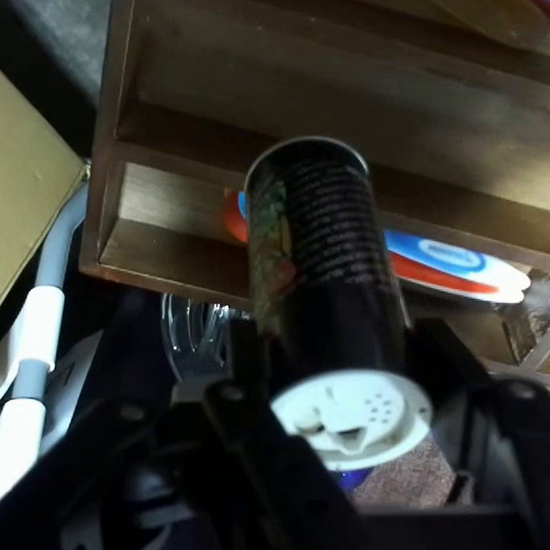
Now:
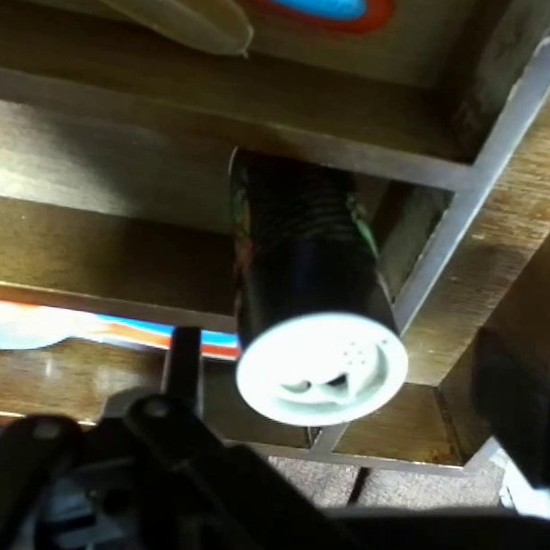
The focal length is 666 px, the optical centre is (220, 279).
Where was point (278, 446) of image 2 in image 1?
[494, 362]
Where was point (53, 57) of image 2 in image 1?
[424, 41]
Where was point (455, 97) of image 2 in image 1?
out of view
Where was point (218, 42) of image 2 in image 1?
[523, 39]
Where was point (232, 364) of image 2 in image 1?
[451, 300]
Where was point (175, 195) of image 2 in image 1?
[445, 155]
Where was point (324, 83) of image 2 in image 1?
out of view
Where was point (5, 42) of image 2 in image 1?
[393, 30]
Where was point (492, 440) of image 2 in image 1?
out of view
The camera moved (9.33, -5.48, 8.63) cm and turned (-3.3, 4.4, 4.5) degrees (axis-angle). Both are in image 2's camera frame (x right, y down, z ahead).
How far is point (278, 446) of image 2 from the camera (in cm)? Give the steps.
Same point in image 1: (494, 362)
Lens distortion: small
Corrected for the turn = (494, 362) rotated by (3.3, -4.4, -4.5) degrees = (439, 302)
Parallax in x = 439 − 278 = 161 px
Pixels from centre = 439 − 220 = 219 px
Depth = (focal length × move right − pixels from centre × move ahead) ÷ parallax = (666 × 9.33 − 219 × 8.63) ÷ 161 = (6213.78 − 1889.97) ÷ 161 = 4323.81 ÷ 161 = 26.9 cm
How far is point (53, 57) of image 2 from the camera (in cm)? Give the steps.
Same point in image 1: (424, 41)
Lens distortion: small
Corrected for the turn = (424, 41) rotated by (3.3, -4.4, -4.5) degrees = (353, -12)
Parallax in x = 353 − 53 = 300 px
Pixels from centre = 353 − 220 = 133 px
Depth = (focal length × move right − pixels from centre × move ahead) ÷ parallax = (666 × 9.33 − 133 × 8.63) ÷ 300 = (6213.78 − 1147.79) ÷ 300 = 5065.99 ÷ 300 = 16.9 cm
